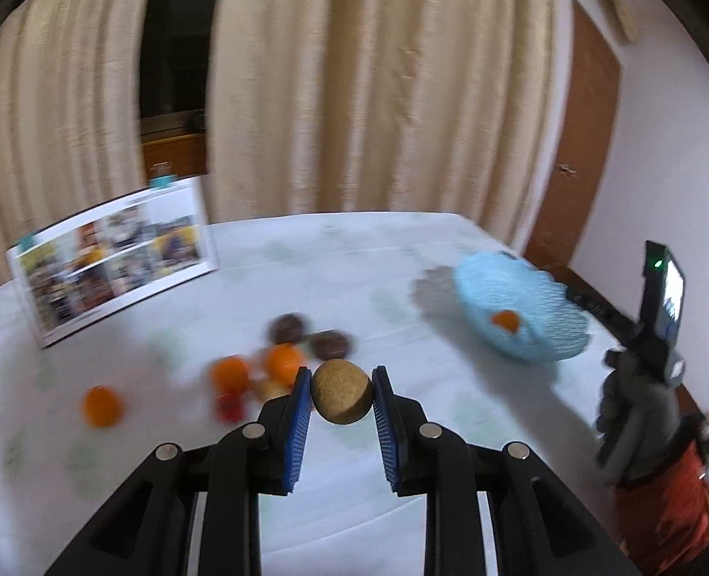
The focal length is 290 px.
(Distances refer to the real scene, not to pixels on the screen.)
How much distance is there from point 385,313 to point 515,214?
97.7cm

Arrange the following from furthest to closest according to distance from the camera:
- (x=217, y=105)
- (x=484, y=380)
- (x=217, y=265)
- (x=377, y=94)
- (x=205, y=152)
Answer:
(x=377, y=94)
(x=205, y=152)
(x=217, y=105)
(x=217, y=265)
(x=484, y=380)

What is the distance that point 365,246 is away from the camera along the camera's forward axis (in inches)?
19.75

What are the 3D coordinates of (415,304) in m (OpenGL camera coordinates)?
(0.082, -0.022, -0.387)

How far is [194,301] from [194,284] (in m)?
0.039

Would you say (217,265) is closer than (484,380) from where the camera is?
No

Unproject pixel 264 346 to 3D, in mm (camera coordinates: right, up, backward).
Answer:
(-95, -62, -294)

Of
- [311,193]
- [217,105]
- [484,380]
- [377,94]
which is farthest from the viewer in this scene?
[311,193]

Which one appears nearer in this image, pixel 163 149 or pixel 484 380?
pixel 484 380

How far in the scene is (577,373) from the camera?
305 mm

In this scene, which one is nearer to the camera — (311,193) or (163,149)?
(163,149)

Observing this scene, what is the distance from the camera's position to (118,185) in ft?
1.475

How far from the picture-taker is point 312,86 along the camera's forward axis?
51.2 cm

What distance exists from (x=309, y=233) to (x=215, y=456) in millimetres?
466

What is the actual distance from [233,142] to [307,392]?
67.1 cm

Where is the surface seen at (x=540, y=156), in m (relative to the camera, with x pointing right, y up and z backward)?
(0.735, 0.522, -0.895)

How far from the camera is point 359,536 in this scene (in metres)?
0.154

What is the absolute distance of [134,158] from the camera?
46.9 centimetres

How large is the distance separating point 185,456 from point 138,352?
274mm

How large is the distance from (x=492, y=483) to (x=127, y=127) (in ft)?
2.455

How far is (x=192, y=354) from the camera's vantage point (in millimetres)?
268

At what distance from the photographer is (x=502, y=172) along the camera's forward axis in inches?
36.54

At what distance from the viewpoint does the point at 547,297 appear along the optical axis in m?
0.390
